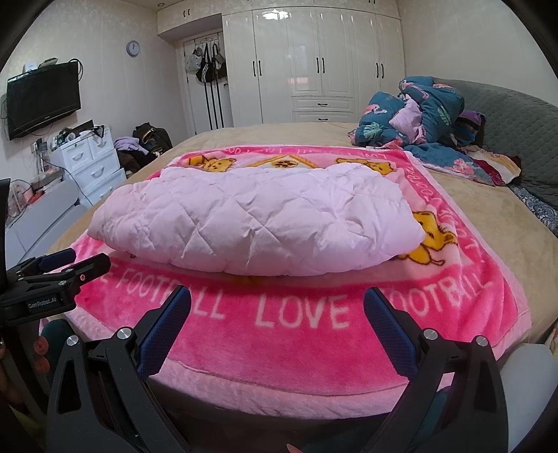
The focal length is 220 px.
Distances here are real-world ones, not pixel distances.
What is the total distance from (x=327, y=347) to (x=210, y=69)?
11.985 feet

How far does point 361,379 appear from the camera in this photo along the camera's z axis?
0.588 ft

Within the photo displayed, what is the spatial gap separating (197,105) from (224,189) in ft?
11.478

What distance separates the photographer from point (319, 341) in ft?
0.734

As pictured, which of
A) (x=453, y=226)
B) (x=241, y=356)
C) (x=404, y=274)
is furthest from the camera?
(x=453, y=226)

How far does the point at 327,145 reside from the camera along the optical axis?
99.9 centimetres

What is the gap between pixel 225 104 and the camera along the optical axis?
2926mm

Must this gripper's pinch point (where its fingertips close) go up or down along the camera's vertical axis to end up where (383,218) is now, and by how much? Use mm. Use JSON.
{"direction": "up", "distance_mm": 50}

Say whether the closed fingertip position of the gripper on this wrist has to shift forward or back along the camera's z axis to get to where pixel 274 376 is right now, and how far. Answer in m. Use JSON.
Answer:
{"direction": "forward", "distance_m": 0.068}

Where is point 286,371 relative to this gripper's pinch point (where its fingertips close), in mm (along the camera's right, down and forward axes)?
(9, 123, 72)

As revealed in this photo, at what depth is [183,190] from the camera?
0.352 m

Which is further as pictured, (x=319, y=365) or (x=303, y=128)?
(x=303, y=128)

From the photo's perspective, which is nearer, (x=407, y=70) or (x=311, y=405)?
(x=311, y=405)

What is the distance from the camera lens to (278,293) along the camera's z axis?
0.287 metres

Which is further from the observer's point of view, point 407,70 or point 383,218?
point 407,70

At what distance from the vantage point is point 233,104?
7.981 feet

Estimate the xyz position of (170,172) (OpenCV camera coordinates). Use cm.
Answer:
(-27.3, -14.5, 48.4)

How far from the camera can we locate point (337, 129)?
1.386m

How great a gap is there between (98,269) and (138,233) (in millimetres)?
172

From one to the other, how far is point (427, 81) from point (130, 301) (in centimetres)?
170.3

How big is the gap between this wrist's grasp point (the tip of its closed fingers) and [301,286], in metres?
0.175

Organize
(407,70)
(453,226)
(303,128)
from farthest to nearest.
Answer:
(407,70)
(303,128)
(453,226)

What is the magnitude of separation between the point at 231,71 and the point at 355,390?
3035mm

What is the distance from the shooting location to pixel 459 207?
16.59 inches

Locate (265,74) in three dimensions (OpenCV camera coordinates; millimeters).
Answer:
(-153, -1939, 2178)

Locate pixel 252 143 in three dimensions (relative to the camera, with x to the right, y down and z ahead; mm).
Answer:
(-136, -462, 1092)

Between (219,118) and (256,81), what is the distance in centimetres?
107.9
